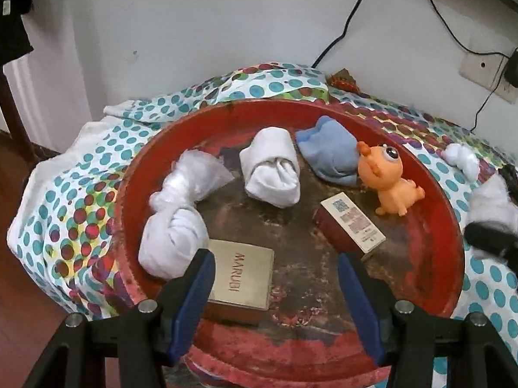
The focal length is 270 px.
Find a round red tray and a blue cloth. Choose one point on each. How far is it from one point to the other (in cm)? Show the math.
Round red tray: at (305, 349), depth ≈ 16.4 cm
Blue cloth: at (327, 146), depth ≈ 28.9 cm
Offset across the image ≈ 16.4 cm
Depth offset = 28.9 - 16.4 = 12.5 cm
Total distance = √(offset across the image² + depth offset²) = √(16.4² + 12.5²) = 20.6 cm
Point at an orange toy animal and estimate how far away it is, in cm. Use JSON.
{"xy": [379, 166], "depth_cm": 23.2}
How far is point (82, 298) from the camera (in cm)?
26.7
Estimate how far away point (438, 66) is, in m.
0.419
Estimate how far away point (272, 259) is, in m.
0.171
